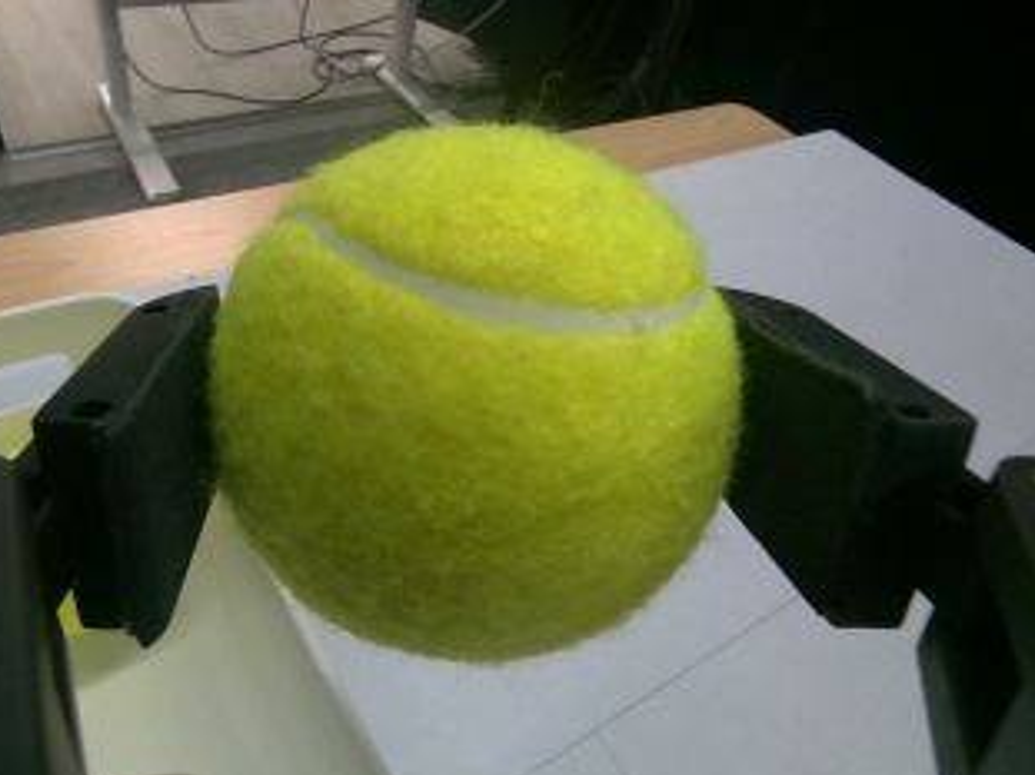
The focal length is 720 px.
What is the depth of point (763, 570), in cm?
32.5
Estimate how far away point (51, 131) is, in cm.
173.8
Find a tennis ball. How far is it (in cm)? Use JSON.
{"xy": [477, 357], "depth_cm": 7.5}
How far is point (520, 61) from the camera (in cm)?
200.6
